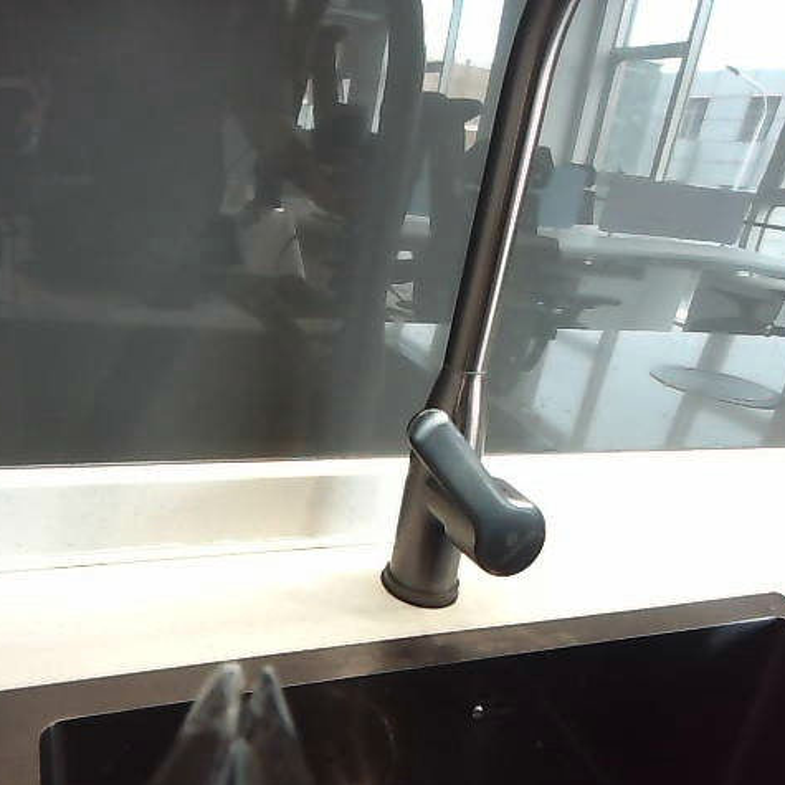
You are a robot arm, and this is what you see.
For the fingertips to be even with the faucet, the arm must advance 239 millimeters.
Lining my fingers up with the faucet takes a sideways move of 77 millimeters right.
